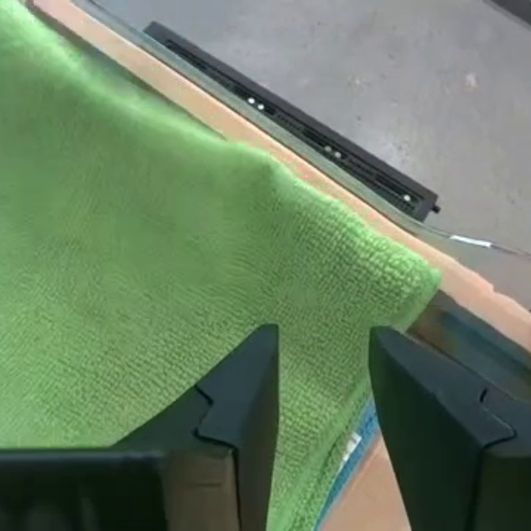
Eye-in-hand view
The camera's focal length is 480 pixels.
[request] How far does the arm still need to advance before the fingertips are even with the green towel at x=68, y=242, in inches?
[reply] Around 2.8 in
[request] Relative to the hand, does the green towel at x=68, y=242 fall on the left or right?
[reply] Left
